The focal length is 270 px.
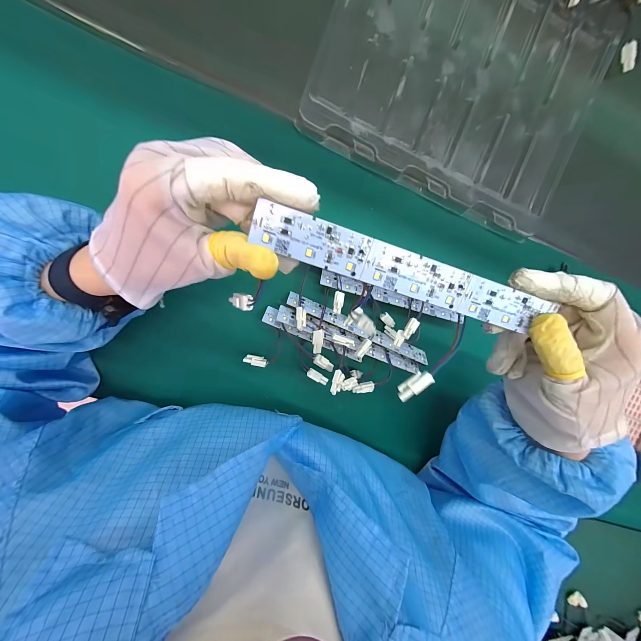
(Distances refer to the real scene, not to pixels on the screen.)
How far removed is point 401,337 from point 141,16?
43.2cm

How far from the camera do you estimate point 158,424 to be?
23.0cm

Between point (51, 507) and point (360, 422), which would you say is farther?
point (360, 422)

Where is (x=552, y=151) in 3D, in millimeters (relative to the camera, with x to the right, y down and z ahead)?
(290, -211, 336)

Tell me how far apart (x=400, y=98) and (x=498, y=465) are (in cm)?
39.5

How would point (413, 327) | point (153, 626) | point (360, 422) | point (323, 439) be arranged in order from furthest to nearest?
point (360, 422) > point (413, 327) > point (323, 439) > point (153, 626)

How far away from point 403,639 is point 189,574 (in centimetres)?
12.8

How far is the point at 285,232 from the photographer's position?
141 millimetres

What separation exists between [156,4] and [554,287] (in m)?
0.451

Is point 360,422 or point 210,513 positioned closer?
point 210,513

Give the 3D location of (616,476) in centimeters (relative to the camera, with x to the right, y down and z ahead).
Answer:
(21.8, 11.5, 19.8)

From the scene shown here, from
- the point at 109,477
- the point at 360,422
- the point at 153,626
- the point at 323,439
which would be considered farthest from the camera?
the point at 360,422

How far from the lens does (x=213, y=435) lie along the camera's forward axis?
8.84 inches

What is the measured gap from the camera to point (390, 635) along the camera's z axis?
15.4 centimetres

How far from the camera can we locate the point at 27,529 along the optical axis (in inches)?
5.85

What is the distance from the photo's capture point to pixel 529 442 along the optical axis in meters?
0.222

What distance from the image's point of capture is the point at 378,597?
0.163 metres

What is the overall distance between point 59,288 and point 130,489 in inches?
5.60

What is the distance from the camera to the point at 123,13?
278 mm

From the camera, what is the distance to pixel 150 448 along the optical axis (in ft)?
0.687

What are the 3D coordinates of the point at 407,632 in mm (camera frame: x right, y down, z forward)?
(50, 181, 156)

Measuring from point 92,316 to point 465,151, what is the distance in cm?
41.6

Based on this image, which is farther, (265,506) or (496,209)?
(496,209)
